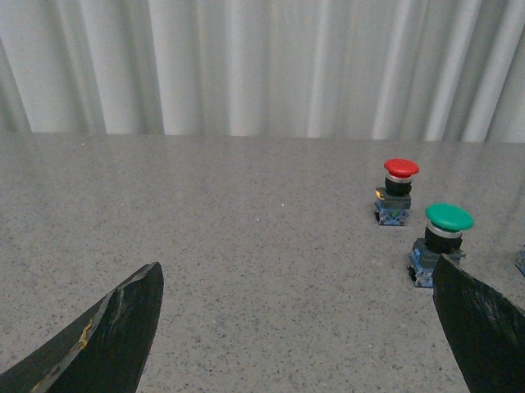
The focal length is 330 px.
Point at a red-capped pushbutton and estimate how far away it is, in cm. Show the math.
Pixel: (402, 168)
Endpoints: (385, 168), (418, 168)
Size in pixels = 418 - 385 = 33 px
Real size ≈ 3.6 cm
Distance = focal length · real size / size in pixels = 330 · 3.6 / 33 = 36.0 cm
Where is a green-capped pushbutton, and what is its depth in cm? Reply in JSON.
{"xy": [449, 217], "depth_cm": 27.9}
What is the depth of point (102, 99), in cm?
67.1
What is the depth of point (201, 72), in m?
0.666
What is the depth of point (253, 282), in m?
0.312
